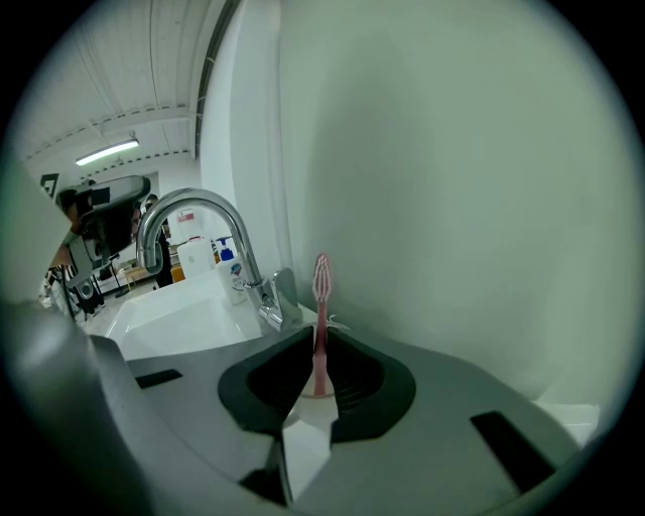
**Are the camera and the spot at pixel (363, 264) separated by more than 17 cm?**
yes

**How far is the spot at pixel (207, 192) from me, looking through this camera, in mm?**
About 152 mm from the camera.

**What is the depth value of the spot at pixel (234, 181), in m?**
Estimated at 0.393 m.

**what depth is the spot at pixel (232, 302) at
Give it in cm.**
Somewhere near 35.4 cm.

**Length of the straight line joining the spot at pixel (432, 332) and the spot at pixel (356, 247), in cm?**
Around 23.8 cm, point to point.

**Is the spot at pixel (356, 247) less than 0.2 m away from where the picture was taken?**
no

